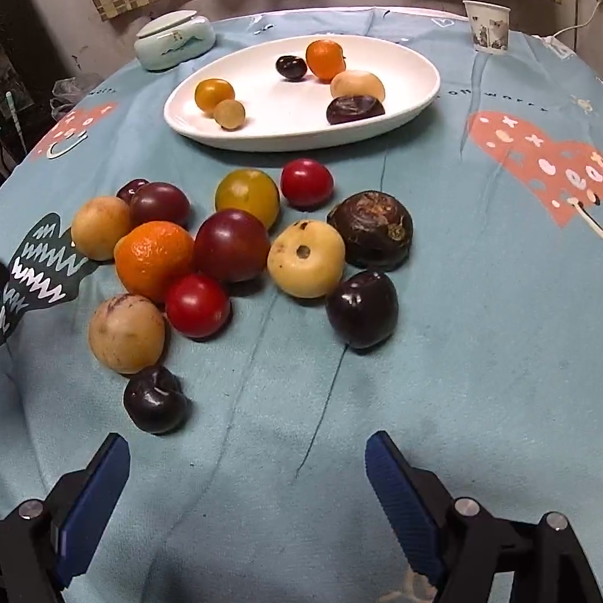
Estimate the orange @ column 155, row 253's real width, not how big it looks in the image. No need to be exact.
Roughly 4 centimetres
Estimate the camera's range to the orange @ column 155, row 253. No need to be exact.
Roughly 17 centimetres
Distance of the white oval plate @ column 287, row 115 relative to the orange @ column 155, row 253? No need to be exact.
Roughly 19 centimetres
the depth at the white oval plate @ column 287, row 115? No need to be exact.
Roughly 25 centimetres
